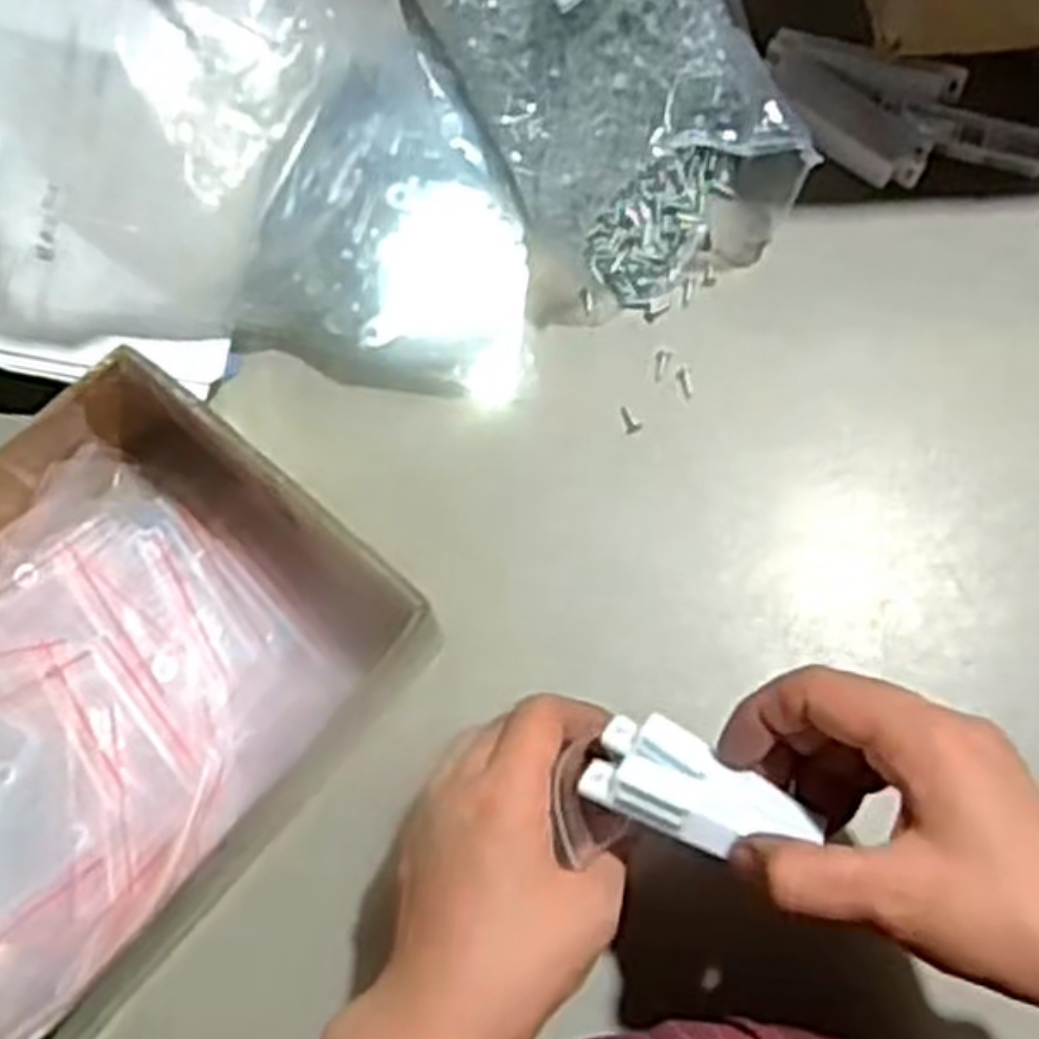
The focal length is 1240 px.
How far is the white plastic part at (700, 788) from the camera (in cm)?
43.5
